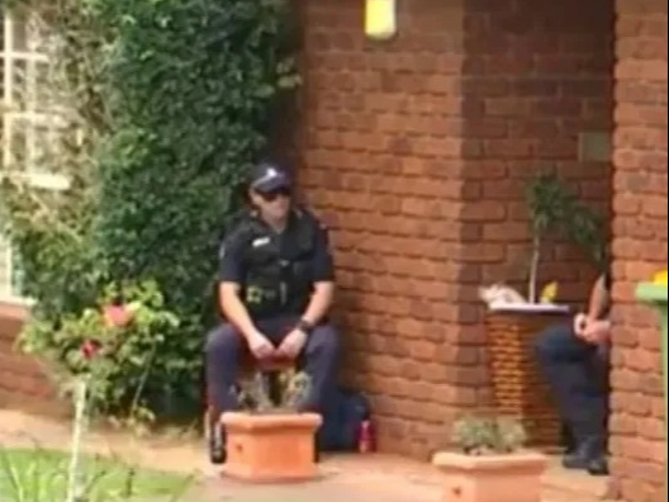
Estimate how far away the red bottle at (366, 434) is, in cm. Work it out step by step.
Edge pixels: (366, 418), (366, 453)
True size ≈ 16.3 cm
Size in the image = 453 - 418 = 35 px
Focal length ≈ 3280 px
Distance from the camera = focal length * true size / size in the image = 3280 * 16.3 / 35 = 1527.5 cm
